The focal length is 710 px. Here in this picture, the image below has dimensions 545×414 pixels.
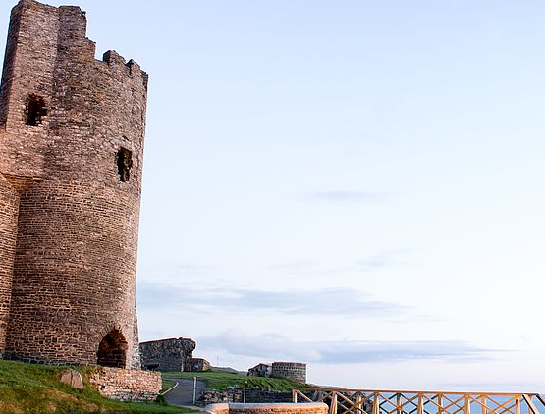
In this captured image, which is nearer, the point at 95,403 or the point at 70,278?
the point at 95,403

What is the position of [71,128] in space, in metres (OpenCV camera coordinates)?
(-7.22, -2.84, 25.22)

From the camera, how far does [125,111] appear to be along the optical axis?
26.7m

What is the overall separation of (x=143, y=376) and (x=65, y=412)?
7.17 meters

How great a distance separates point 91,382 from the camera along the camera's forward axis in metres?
21.5

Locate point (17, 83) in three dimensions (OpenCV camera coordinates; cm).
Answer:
(-917, -443, 2517)

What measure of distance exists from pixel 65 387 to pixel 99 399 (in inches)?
44.8

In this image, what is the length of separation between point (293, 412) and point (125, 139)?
12.9 metres

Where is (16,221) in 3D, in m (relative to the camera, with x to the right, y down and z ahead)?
(-8.94, 0.50, 24.51)

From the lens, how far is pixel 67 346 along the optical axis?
23.5 m

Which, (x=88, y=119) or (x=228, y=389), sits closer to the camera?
(x=88, y=119)

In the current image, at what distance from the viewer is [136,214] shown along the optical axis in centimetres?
2698

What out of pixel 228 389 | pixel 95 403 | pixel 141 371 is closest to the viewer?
pixel 95 403

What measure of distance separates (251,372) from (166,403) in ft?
74.0

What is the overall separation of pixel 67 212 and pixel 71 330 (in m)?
4.04

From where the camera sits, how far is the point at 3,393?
16.1m

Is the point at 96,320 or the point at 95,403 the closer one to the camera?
the point at 95,403

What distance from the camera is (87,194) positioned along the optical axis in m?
25.0

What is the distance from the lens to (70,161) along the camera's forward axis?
81.7ft

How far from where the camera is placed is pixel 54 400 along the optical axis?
55.7ft

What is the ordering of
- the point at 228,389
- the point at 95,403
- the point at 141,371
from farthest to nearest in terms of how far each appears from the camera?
the point at 228,389
the point at 141,371
the point at 95,403

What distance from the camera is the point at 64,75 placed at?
2577 centimetres

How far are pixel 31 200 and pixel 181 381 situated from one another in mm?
12833
